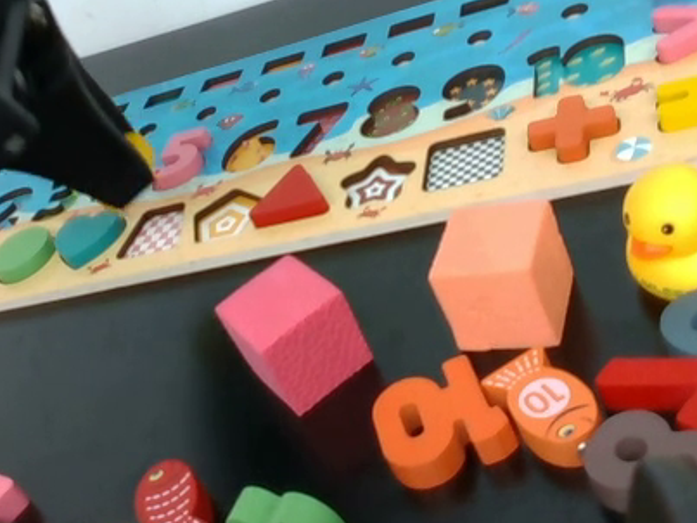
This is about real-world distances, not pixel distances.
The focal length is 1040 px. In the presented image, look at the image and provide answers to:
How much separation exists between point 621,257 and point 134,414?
167 mm

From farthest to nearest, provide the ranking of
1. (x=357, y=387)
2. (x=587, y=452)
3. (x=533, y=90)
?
(x=533, y=90) → (x=357, y=387) → (x=587, y=452)

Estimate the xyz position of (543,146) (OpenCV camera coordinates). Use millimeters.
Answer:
(66, -39, 362)

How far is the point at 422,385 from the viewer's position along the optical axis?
0.981ft

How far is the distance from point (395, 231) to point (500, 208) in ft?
0.23

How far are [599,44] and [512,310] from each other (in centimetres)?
14.8

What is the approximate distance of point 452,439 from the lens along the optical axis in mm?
282

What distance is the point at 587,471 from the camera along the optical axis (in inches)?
10.23

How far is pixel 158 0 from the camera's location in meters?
0.58

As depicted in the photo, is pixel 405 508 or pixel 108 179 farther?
pixel 108 179

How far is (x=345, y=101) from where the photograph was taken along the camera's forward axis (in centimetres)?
43.7

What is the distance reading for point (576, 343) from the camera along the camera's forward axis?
0.996 ft

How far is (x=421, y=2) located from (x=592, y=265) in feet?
0.67

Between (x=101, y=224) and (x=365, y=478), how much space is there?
18.9cm

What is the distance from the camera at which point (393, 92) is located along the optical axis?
427mm

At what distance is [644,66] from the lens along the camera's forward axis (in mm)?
376

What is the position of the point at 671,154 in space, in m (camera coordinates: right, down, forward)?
(0.102, -0.034, 0.340)

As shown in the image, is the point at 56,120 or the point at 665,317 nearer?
the point at 665,317

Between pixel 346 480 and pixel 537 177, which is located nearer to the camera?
pixel 346 480

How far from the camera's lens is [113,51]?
58.2cm

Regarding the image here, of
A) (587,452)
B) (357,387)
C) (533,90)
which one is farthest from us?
(533,90)

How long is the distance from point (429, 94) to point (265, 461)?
17.1 cm

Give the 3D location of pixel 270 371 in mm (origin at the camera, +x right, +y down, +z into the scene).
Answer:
(-23, 33, 310)
